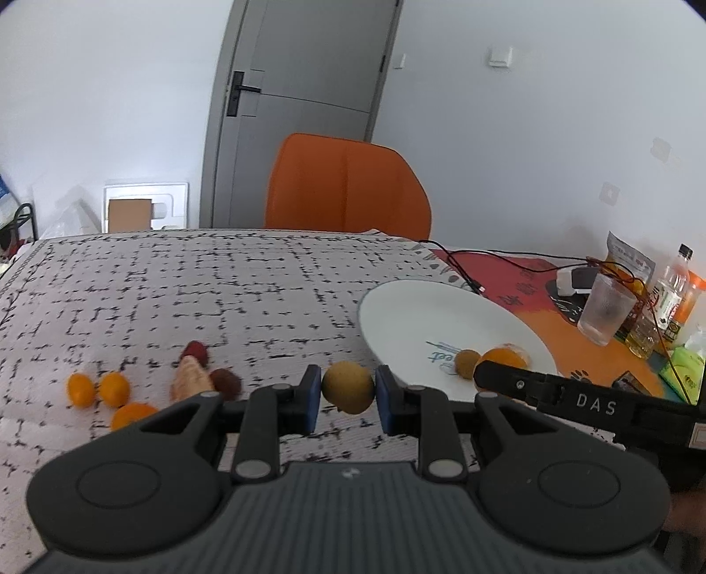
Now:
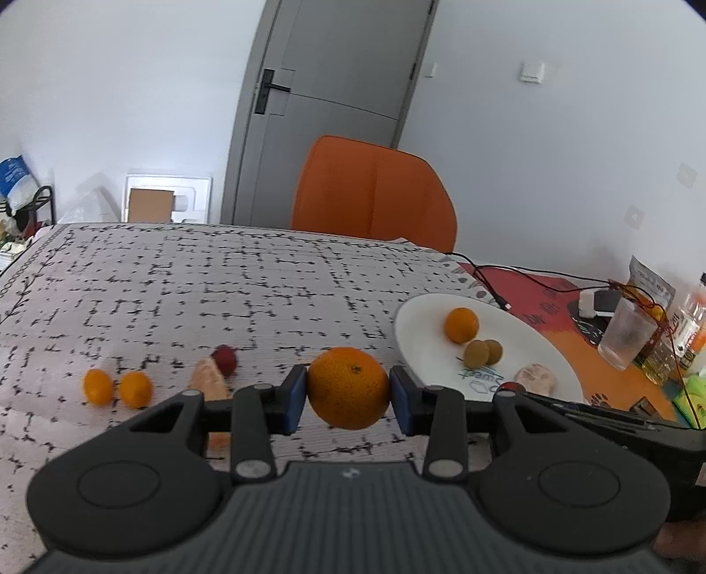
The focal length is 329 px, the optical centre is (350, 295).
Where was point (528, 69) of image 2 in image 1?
[496, 54]
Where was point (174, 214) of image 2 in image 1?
[154, 222]
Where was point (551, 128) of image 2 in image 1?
[521, 111]
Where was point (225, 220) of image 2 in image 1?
[204, 224]
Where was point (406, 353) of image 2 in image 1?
[372, 340]
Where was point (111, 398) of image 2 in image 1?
[93, 400]
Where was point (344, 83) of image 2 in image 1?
[314, 80]
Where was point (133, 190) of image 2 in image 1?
[111, 201]
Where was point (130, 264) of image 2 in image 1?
[108, 273]
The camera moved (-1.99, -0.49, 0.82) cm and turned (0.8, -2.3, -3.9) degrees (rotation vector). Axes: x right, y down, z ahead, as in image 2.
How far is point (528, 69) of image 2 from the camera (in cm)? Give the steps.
Same point in image 1: (496, 54)
Lens distortion: too large to triangulate
Depth by eye ≈ 83.3 cm
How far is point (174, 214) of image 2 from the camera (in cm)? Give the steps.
Same point in image 1: (154, 222)
Lens distortion: too large to triangulate
Depth by eye ≈ 147.7 cm
